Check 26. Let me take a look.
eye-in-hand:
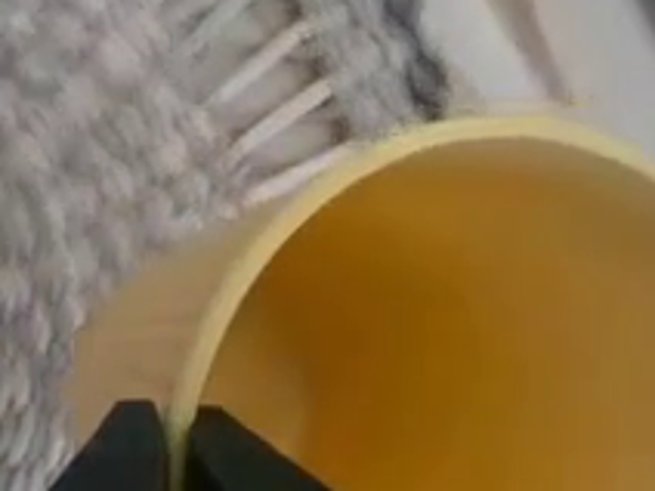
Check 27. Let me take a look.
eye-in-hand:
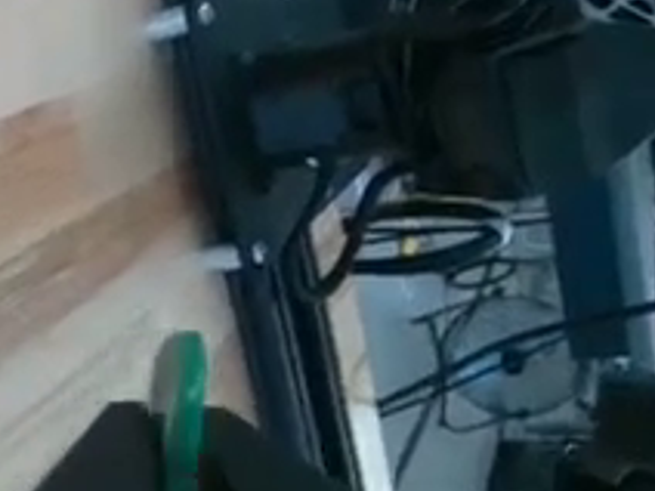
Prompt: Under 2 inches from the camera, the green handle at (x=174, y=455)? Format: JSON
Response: {"answer": false}

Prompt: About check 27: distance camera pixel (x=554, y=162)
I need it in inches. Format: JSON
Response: {"answer_in": 16.4}

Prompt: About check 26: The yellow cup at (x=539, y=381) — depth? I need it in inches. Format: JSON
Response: {"answer_in": 6.1}

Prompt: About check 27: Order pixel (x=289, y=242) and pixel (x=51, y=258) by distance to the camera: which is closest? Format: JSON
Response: {"answer": "pixel (x=51, y=258)"}

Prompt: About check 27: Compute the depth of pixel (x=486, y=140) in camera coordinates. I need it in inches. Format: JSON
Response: {"answer_in": 16.5}

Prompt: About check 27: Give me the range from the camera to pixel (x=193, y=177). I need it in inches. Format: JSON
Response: {"answer_in": 18.5}

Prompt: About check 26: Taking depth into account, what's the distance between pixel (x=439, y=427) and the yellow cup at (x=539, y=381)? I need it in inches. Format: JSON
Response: {"answer_in": 0.8}

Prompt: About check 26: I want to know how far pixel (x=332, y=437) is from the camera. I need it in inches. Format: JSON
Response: {"answer_in": 7.0}

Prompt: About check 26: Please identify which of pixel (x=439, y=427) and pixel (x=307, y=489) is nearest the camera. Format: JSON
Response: {"answer": "pixel (x=307, y=489)"}

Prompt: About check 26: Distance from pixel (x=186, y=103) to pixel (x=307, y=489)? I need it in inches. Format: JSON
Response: {"answer_in": 6.8}

